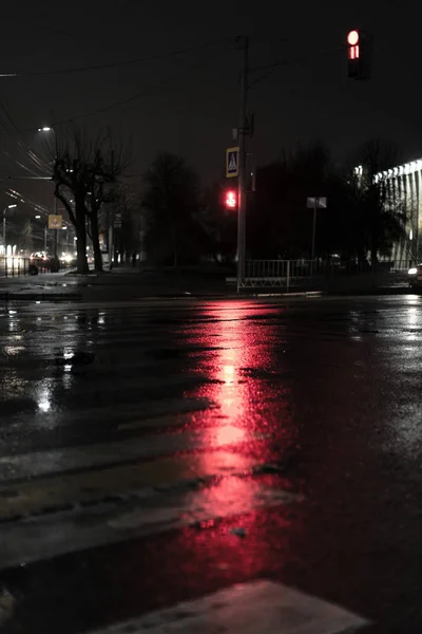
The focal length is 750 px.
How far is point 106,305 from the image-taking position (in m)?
24.1

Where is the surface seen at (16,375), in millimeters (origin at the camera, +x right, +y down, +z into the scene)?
(-2439, 734, 9445)

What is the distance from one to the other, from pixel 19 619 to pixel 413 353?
9525mm

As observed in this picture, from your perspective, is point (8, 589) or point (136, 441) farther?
point (136, 441)

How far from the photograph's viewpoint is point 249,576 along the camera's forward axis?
12.1 feet

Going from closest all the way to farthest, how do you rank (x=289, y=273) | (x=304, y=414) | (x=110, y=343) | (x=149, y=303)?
(x=304, y=414) → (x=110, y=343) → (x=149, y=303) → (x=289, y=273)

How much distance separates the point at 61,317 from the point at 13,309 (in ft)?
13.8

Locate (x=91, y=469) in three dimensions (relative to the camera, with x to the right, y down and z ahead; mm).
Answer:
(-868, 1105, 5465)

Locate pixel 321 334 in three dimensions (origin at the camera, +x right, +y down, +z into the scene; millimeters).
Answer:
(2132, 337, 14578)

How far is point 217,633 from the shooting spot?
317 cm

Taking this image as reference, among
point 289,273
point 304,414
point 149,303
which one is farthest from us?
point 289,273

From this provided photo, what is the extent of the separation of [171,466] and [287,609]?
2237 millimetres

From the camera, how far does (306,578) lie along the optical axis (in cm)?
368

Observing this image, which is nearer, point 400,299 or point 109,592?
point 109,592

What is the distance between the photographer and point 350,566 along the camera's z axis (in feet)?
12.5

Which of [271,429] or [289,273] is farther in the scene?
[289,273]

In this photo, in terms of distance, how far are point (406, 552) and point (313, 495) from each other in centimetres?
101

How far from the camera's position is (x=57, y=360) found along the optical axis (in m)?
10.8

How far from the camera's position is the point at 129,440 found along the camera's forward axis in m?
6.31

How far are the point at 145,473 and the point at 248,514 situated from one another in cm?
106

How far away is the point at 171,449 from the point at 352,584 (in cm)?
258

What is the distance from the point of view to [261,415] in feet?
23.6

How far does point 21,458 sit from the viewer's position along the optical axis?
5.75m
